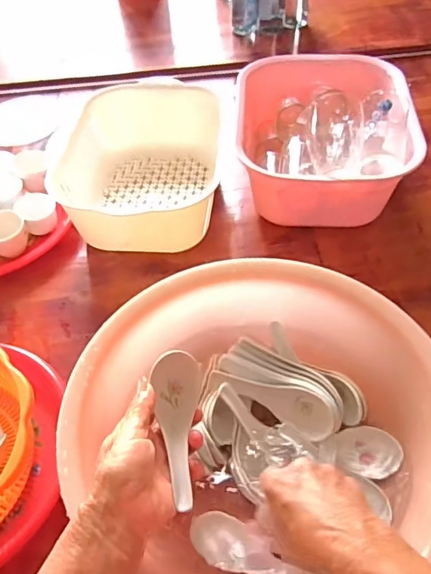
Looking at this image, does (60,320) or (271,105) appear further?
(271,105)

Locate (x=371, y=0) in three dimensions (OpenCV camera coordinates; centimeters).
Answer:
(34.0, -62.5, 110.4)

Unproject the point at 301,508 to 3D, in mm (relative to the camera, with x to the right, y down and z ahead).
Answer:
(60, 155, 336)

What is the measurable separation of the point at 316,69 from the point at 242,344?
18.15 inches

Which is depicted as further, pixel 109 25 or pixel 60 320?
pixel 109 25

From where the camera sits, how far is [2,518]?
0.440 m

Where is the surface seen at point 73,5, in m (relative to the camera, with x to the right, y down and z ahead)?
(-0.657, -1.297, 2.307)

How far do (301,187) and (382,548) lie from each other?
0.422 m

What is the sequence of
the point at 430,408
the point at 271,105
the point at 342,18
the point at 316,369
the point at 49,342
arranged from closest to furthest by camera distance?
the point at 430,408 < the point at 316,369 < the point at 49,342 < the point at 271,105 < the point at 342,18

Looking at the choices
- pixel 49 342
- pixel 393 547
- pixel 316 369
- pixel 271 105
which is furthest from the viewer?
pixel 271 105

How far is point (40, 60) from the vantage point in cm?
239.1

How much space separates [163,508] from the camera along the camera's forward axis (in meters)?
0.343

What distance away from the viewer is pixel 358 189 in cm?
60.2

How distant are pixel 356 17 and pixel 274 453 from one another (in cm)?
96.8

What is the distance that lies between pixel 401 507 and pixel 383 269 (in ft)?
0.985

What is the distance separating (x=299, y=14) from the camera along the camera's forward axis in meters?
1.005

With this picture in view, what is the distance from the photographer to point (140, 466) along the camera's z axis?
33.5 centimetres

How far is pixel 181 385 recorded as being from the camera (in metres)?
0.421

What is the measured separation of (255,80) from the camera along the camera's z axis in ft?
2.428

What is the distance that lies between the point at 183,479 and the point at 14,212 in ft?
1.477

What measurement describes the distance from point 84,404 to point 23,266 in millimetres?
302

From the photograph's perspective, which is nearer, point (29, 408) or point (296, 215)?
point (29, 408)

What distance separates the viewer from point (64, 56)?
238.2cm
